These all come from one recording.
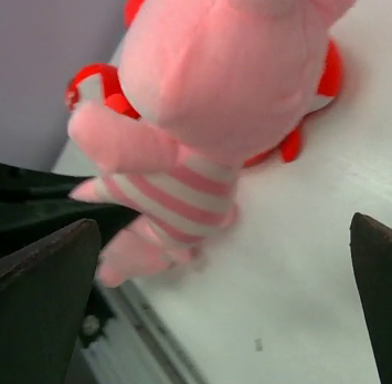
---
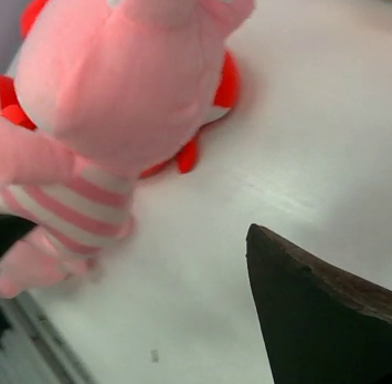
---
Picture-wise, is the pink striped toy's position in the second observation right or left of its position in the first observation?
Left.

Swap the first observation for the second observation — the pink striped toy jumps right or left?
Left.

